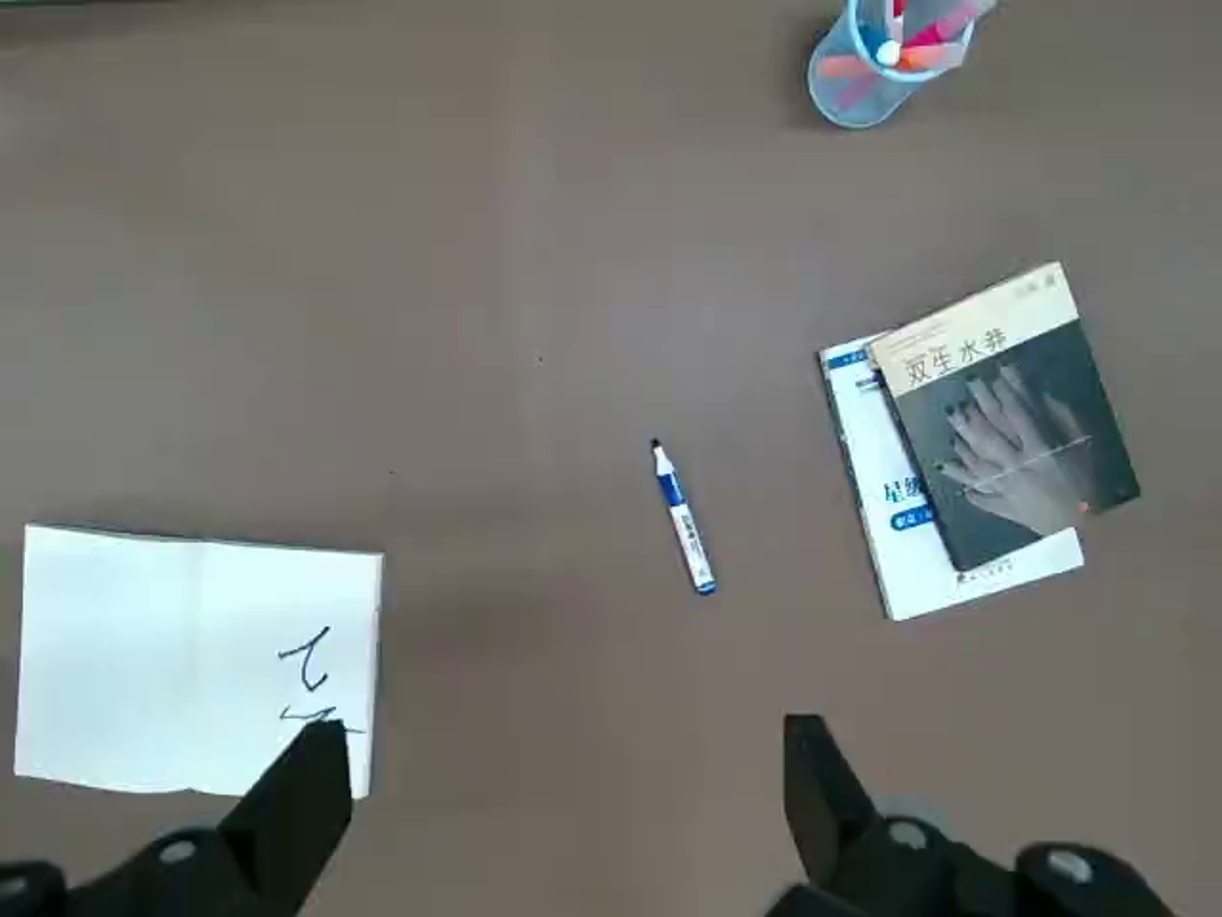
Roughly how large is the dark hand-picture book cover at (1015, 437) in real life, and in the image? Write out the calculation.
True span ≈ 20.7 cm
Opposite edges: (963, 303), (1052, 532)
Span in the image = sqrt((1052 - 963)^2 + (532 - 303)^2) = 246 px
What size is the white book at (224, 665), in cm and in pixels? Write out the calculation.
True span ≈ 29.0 cm
Opposite edges: (21, 655), (376, 673)
Span in the image = sqrt((376 - 21)^2 + (673 - 655)^2) = 355 px
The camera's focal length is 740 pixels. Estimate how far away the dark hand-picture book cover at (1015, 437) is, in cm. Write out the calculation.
Depth = focal length * true span / span in the image = 740 * 20.7 / 246 = 62.3 cm
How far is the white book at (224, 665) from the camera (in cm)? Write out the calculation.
Depth = focal length * true span / span in the image = 740 * 29.0 / 355 = 60.5 cm
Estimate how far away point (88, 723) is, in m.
0.607
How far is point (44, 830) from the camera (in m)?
0.621
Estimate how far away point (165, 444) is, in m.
0.606
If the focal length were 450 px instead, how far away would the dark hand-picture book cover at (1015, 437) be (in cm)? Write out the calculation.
Depth = focal length * true span / span in the image = 450 * 20.7 / 246 = 37.9 cm
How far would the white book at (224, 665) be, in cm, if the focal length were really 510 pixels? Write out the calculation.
Depth = focal length * true span / span in the image = 510 * 29.0 / 355 = 41.7 cm
